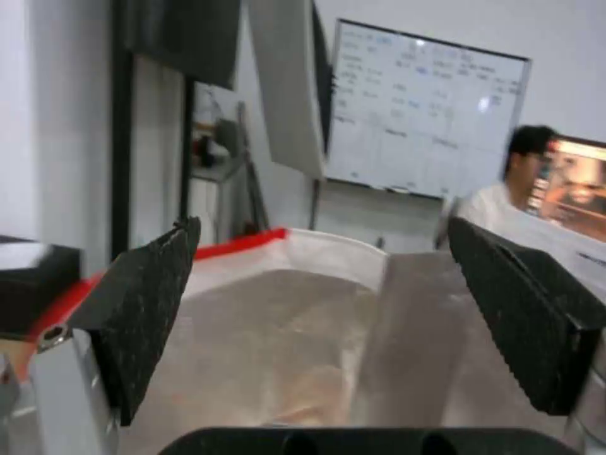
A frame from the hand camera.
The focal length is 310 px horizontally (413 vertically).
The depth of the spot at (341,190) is 2826 millimeters.
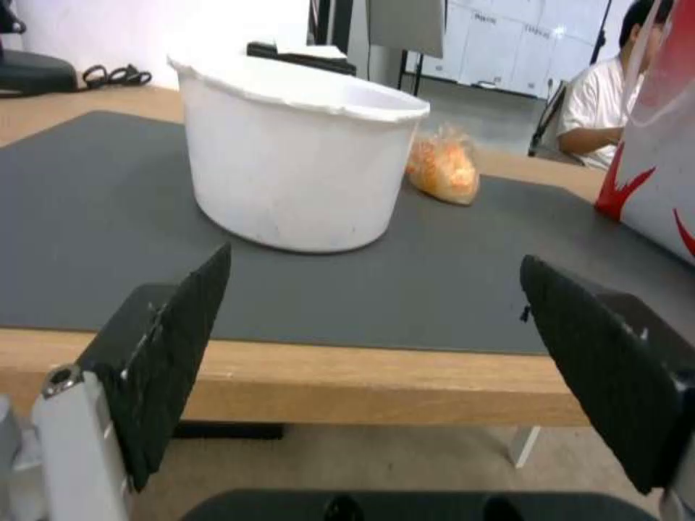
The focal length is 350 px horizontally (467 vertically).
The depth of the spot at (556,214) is 520 millimeters.
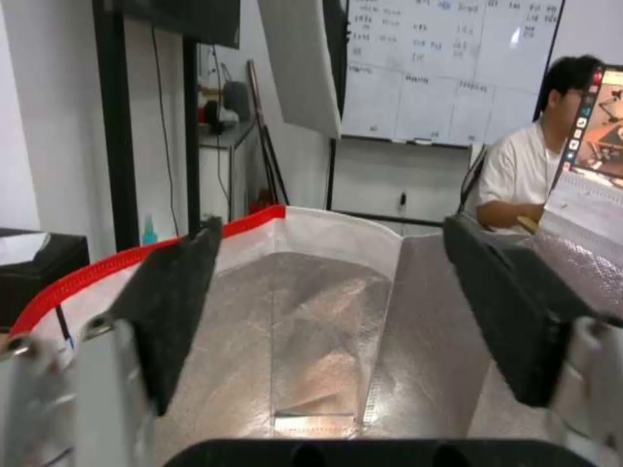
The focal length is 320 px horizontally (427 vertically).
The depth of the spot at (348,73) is 2425 millimeters.
